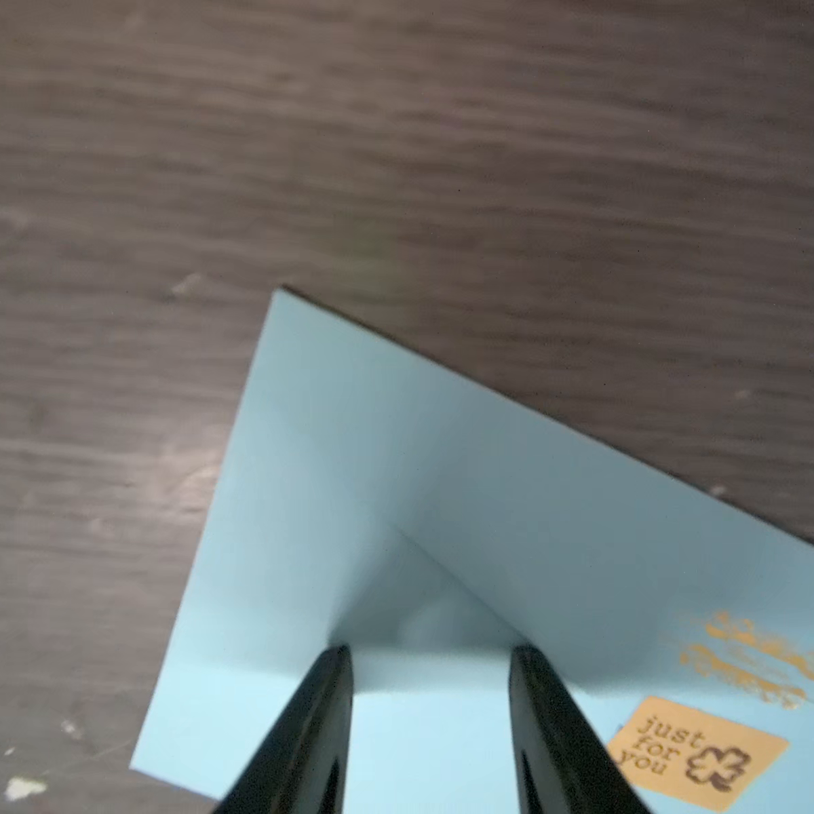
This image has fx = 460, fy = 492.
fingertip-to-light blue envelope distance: 34 mm.
